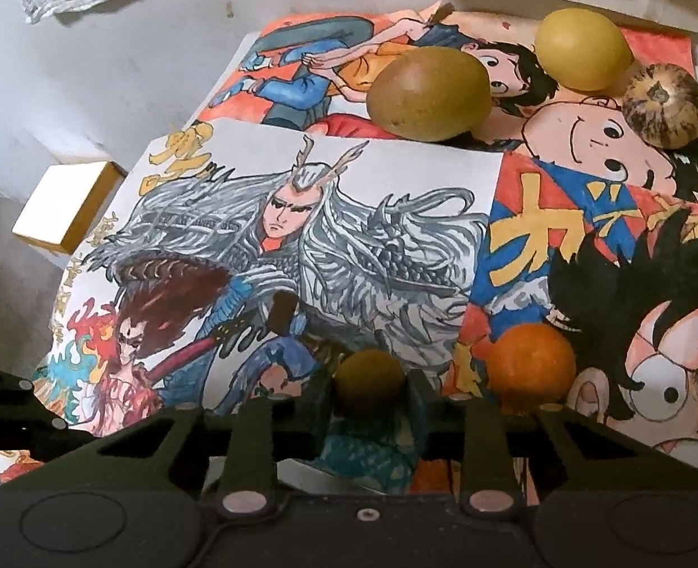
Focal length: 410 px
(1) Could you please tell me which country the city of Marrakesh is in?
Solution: Morocco.
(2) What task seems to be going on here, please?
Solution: Picking up a small round fruit.
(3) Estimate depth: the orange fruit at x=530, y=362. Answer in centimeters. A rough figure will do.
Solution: 14 centimetres
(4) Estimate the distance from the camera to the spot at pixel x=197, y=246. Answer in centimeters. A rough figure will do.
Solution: 23 centimetres
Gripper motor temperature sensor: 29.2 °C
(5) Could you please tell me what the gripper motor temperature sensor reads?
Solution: The gripper motor temperature sensor reads 29.2 °C.
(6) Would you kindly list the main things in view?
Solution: In view are several round or oval fruits, a striped round object, a small pale box, colourful character drawings and a black gripper.
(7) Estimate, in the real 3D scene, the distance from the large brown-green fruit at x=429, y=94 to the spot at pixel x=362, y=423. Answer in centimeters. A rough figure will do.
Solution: 16 centimetres
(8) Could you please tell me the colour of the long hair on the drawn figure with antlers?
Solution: The antlered figure's long hair is silvery grey.
